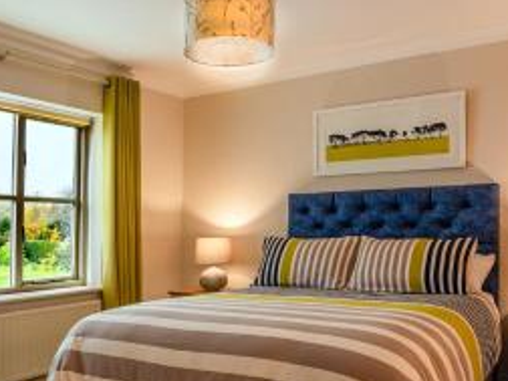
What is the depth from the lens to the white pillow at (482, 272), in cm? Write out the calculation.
Opposite edges: (482, 253), (477, 292)
Physical size across the view ≈ 23.3 cm
Apparent size = sqrt((482 - 477)^2 + (292 - 253)^2) = 39 px
Focal length ≈ 560 px
Depth = focal length * physical size / apparent size = 560 * 23.3 / 39 = 334.6 cm
